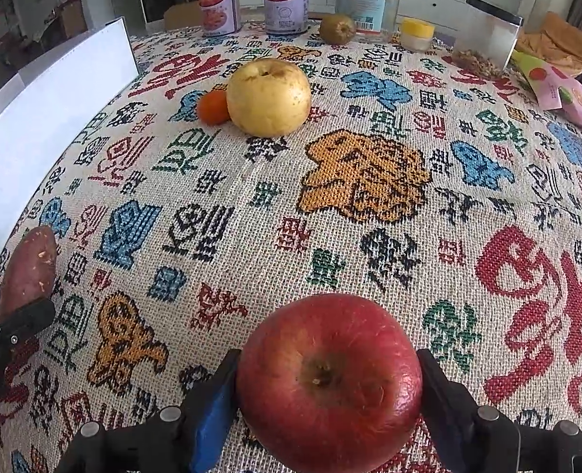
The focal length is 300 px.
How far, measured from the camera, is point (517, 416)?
0.330 feet

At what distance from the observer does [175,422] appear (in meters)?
0.067

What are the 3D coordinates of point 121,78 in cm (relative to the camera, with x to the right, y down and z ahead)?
(-22.9, -21.6, 30.9)

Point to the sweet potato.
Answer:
[30, 274]

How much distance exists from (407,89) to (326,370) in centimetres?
29.2

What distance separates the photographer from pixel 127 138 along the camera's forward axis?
0.247 m

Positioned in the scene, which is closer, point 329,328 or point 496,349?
point 329,328

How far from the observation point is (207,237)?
17.4cm

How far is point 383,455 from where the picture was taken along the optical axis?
71 millimetres

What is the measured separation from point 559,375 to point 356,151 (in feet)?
0.679

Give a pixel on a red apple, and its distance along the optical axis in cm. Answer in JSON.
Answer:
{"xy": [330, 385], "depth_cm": 8.0}

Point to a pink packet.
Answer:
(570,95)

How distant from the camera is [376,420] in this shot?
7.2cm

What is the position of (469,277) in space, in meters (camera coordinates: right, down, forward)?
(0.103, 0.021, 0.150)

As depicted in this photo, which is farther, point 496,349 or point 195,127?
point 195,127

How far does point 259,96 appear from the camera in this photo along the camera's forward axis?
188 mm

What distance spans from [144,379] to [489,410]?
0.152 meters

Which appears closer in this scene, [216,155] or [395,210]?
[395,210]

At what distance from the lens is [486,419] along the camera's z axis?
5.8 cm

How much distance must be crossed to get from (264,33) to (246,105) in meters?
0.302
